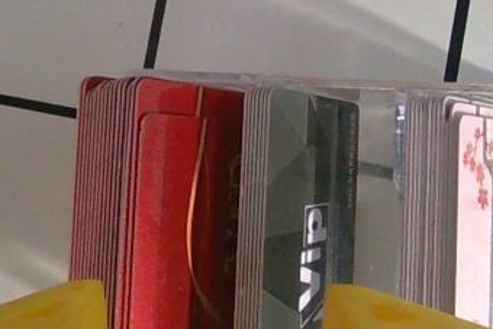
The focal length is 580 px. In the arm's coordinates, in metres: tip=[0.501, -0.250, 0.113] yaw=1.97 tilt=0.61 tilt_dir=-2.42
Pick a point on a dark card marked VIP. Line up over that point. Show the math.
Dark card marked VIP: pixel (303, 232)
Where the gripper would land: (244, 278)
Error right in the picture: about 0.012 m
Error up in the picture: about 0.009 m
Picture right, in the arm's axes = (cos(yaw), sin(yaw)) = (cos(1.97), sin(1.97)) = (-0.389, 0.921)
Picture up, in the arm's axes = (-sin(yaw), cos(yaw)) = (-0.921, -0.389)
Move = error right * picture right + error up * picture up = 0.012 * (-0.389, 0.921) + 0.009 * (-0.921, -0.389) = (-0.013, 0.008) m
New position = tip + move = (0.501, -0.250) + (-0.013, 0.008) = (0.488, -0.242) m
Distance to move = sqrt((-0.013)^2 + 0.008^2) = 0.015 m
Lined up to begin with (within 0.02 m)? 0.015 < 0.02, so yes
